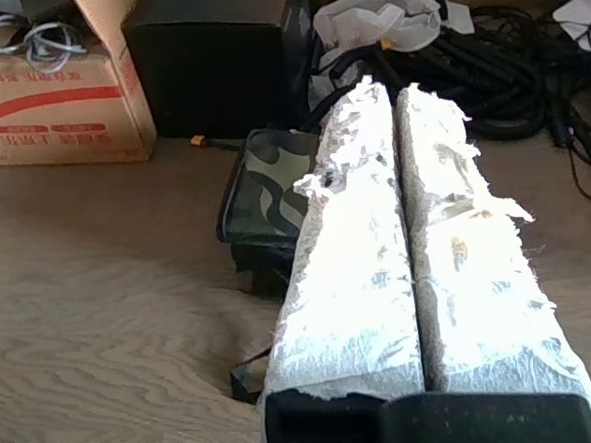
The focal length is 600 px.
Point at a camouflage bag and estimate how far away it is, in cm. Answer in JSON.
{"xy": [265, 208], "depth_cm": 75.4}
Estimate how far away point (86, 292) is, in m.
0.890
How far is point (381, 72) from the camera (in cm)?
109.4
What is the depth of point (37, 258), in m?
0.937
